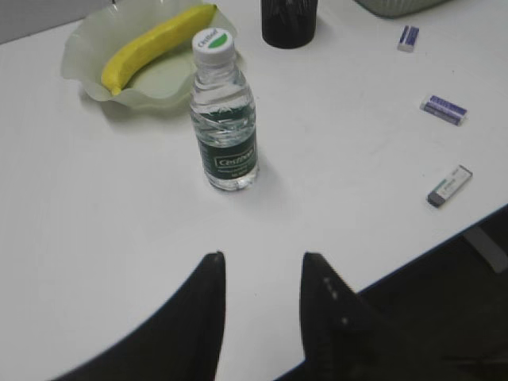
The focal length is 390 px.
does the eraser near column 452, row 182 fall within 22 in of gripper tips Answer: Yes.
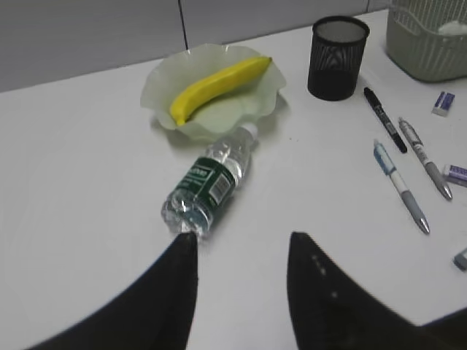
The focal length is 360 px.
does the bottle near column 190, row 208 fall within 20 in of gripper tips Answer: Yes.
